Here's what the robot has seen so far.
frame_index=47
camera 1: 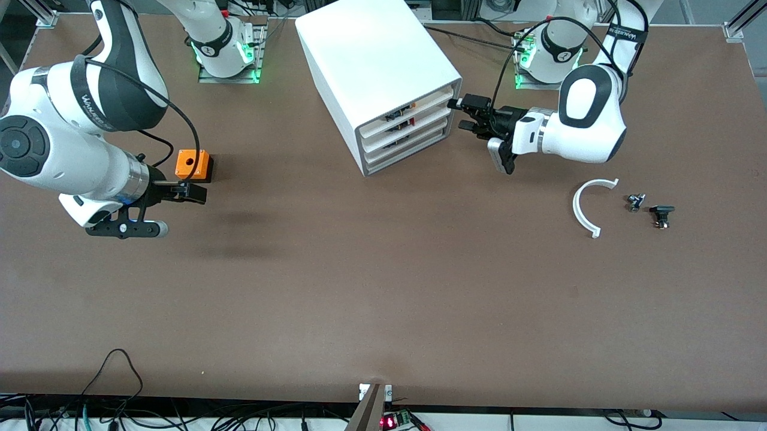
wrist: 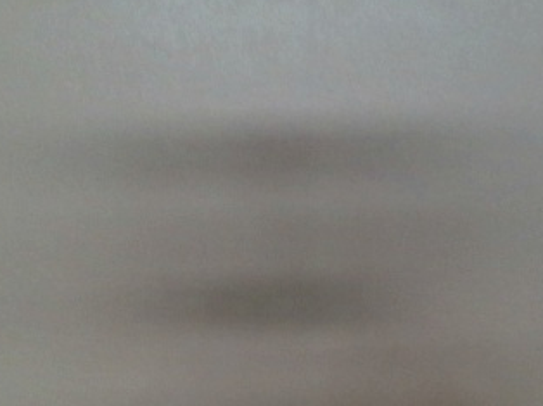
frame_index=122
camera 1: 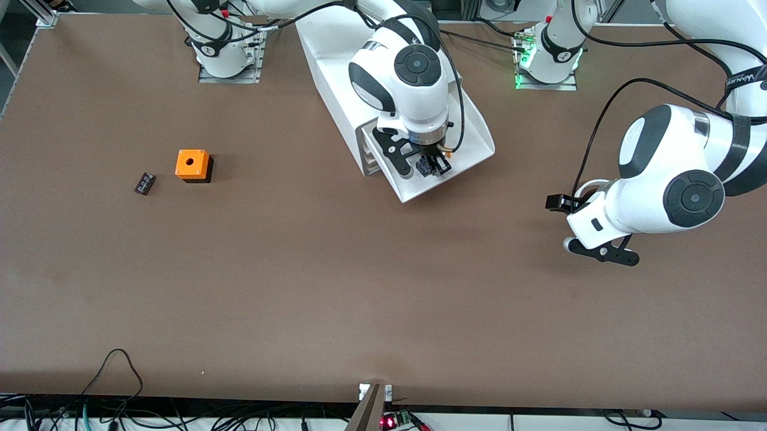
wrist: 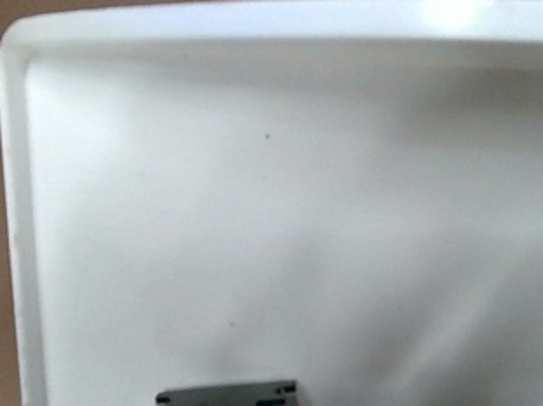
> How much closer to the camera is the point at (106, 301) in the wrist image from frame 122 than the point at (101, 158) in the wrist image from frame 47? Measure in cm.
28.2
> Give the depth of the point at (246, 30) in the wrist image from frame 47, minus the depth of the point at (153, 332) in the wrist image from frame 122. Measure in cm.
26.4
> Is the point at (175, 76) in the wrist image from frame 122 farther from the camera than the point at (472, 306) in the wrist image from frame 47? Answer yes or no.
No.
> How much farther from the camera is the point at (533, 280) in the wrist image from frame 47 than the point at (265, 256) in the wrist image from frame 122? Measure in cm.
29.6
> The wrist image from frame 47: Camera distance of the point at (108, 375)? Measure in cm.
45.3
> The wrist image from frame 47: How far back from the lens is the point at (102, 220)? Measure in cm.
43.0
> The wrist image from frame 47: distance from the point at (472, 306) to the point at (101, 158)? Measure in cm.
25.8
